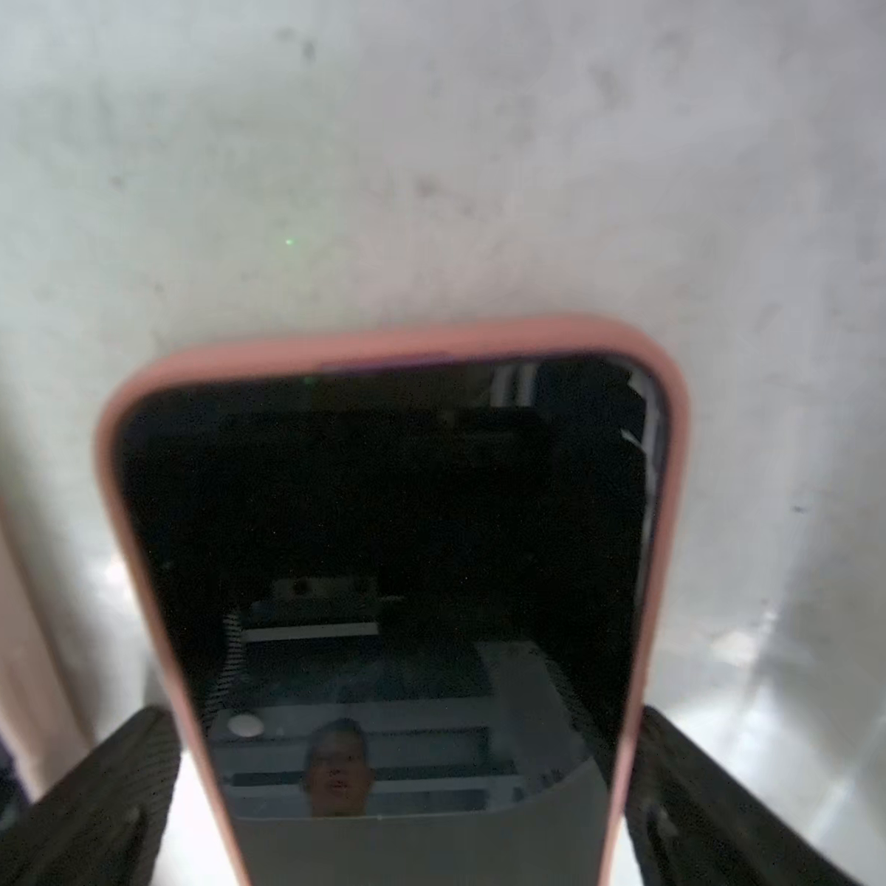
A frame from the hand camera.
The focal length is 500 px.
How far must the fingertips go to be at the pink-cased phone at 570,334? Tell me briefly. The gap from the gripper tips to the pink-cased phone at 570,334 is around 7.4 centimeters.
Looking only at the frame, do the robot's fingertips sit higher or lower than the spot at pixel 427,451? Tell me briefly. The robot's fingertips are lower in the frame.
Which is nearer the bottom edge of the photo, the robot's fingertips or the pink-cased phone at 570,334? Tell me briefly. The robot's fingertips are closer to the bottom edge than the pink-cased phone at 570,334.
